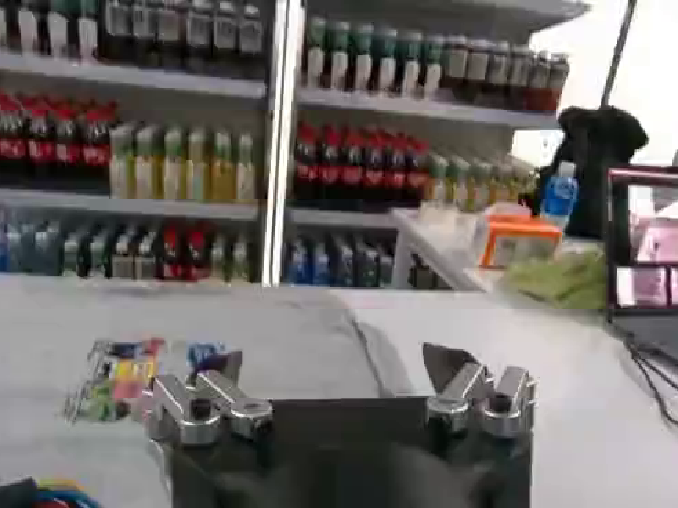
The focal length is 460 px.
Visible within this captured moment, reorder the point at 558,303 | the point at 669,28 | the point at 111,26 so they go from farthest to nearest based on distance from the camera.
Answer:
the point at 669,28 > the point at 111,26 > the point at 558,303

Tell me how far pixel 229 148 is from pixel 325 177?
26.2cm

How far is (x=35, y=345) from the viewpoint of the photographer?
0.385 metres

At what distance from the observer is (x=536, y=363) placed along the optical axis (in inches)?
19.41

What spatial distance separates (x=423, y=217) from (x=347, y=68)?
450 mm

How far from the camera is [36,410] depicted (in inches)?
12.66

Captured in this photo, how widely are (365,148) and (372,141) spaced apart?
0.155 ft

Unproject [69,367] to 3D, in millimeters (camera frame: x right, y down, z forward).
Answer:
(-224, 95, 369)

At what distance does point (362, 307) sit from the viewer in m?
0.548

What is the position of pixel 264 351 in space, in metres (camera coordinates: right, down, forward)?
(-0.072, 0.093, 0.433)

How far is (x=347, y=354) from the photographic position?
1.493 ft

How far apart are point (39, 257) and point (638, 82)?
2.646 meters

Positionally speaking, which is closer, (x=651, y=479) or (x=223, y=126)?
(x=651, y=479)

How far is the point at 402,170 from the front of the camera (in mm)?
1260

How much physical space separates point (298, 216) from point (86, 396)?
0.856 meters

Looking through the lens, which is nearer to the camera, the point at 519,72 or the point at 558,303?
the point at 558,303

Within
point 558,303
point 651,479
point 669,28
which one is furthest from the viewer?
point 669,28

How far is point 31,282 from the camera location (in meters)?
0.479

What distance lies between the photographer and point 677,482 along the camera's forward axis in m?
0.366

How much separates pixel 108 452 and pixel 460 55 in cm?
124.2

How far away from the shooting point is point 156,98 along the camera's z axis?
1208 millimetres

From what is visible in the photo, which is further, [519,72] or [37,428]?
[519,72]

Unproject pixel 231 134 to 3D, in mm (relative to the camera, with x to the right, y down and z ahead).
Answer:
(-293, -323, 1233)
